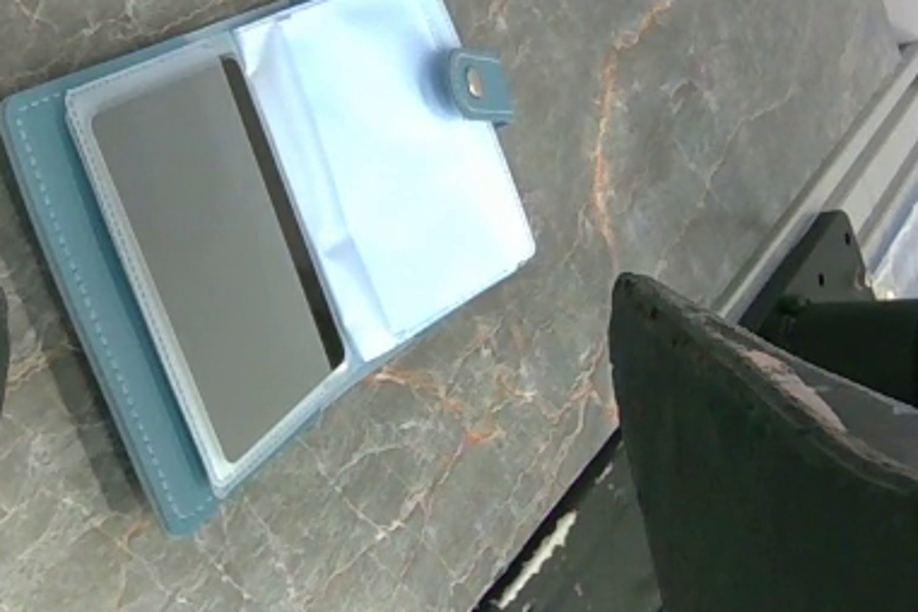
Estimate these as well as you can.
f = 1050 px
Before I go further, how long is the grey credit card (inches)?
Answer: Around 3.4 inches, longest side.
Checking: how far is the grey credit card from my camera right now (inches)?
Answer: 9.7 inches, roughly.
